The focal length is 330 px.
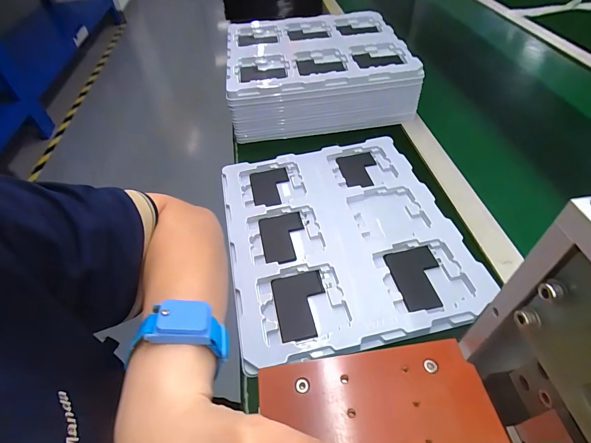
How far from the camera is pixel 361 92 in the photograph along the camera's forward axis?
538 mm

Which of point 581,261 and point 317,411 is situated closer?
point 581,261

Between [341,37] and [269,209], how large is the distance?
39.4 centimetres

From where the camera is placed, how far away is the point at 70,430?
7.63 inches

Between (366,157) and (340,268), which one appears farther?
(366,157)

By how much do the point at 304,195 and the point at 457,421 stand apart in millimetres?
331

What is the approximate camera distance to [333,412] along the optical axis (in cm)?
20.3

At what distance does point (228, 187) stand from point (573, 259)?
0.43m

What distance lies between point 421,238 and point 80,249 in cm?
35.5

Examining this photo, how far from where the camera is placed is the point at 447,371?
215 millimetres

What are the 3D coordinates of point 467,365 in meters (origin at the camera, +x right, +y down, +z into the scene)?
(0.112, 0.093, 0.217)

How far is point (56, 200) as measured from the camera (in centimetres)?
23.3

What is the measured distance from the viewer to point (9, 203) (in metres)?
0.20

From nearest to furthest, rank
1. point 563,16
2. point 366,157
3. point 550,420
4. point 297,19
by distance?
point 550,420
point 366,157
point 297,19
point 563,16

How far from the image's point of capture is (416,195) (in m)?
0.46

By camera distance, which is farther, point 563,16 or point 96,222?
point 563,16

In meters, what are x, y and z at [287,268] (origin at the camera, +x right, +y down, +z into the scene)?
(-0.010, 0.056, 0.399)

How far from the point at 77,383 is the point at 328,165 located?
406 millimetres

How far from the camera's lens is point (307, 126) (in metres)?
0.58

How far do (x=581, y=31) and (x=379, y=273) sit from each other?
1189 millimetres

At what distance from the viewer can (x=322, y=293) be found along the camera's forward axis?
37.8 cm

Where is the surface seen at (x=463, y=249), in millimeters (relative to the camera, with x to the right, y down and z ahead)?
(199, 33, 397)

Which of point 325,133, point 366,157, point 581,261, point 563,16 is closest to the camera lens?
point 581,261
